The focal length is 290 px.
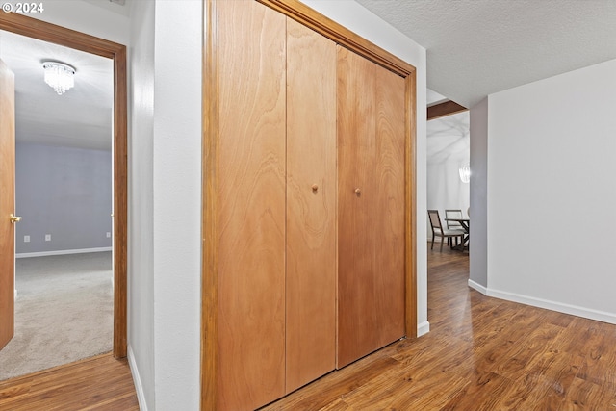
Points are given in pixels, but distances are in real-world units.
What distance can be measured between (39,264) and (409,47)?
6797 millimetres

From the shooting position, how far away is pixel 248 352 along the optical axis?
1382 mm

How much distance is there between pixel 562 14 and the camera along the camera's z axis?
192 centimetres

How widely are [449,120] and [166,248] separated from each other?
591 centimetres

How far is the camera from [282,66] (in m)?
1.50

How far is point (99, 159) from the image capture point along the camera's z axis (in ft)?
23.1

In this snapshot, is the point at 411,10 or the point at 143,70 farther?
the point at 411,10

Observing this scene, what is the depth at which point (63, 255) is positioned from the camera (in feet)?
21.0

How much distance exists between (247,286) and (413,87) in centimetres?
185

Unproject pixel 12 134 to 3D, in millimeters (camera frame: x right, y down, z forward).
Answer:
(-2221, -536, 2219)

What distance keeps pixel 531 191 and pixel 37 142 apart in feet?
28.3

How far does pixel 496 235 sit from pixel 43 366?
4.07 meters

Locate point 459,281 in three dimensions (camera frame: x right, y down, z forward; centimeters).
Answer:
(199, 100, 387)

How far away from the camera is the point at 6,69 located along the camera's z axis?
2109mm

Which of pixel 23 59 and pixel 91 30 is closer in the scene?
pixel 91 30

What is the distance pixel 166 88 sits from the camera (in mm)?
1167

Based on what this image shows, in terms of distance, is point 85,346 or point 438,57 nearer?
point 85,346

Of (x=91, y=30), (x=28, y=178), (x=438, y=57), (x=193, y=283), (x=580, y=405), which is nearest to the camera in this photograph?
(x=193, y=283)

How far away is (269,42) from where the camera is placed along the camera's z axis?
4.76ft

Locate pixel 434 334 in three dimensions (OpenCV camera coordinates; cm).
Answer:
(98, 99, 227)

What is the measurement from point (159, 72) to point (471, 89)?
3187mm

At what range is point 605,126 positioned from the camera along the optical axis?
2.55 m

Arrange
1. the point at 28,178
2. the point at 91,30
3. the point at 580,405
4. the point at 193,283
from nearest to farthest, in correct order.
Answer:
the point at 193,283
the point at 580,405
the point at 91,30
the point at 28,178
